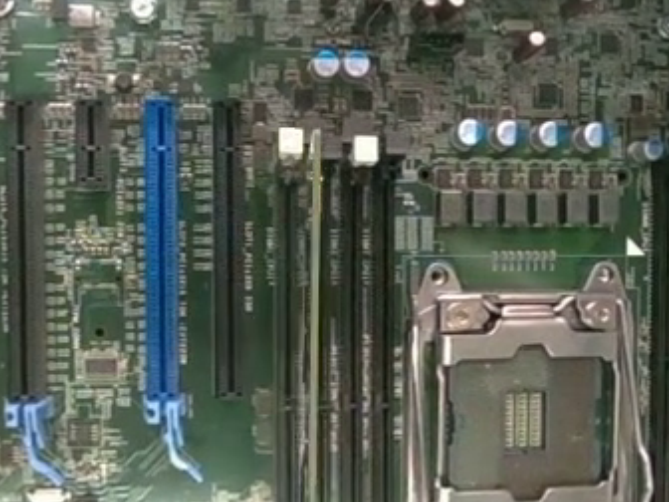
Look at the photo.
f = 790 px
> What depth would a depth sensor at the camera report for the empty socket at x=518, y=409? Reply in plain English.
In camera coordinates, the empty socket at x=518, y=409 has a depth of 25.6 centimetres.
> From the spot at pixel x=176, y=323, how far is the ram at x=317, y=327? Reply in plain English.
The direct distance between the spot at pixel x=176, y=323 and the ram at x=317, y=327 works out to 4.4 centimetres.
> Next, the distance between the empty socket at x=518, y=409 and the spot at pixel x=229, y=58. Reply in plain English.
The real-world distance between the empty socket at x=518, y=409 and the spot at pixel x=229, y=58 is approximately 14.5 centimetres.
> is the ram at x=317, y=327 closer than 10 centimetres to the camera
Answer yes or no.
no
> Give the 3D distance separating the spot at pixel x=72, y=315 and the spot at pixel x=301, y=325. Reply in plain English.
The distance from the spot at pixel x=72, y=315 to the spot at pixel x=301, y=325 is 7.1 centimetres.
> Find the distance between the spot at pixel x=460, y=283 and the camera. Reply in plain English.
Seen from the camera, the spot at pixel x=460, y=283 lies at a depth of 25.7 centimetres.
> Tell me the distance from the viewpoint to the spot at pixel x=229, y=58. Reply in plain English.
From the viewpoint of this photo, the spot at pixel x=229, y=58 is 24.7 centimetres away.
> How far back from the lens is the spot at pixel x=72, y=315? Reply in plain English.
The scene depth at the spot at pixel x=72, y=315 is 23.6 centimetres.
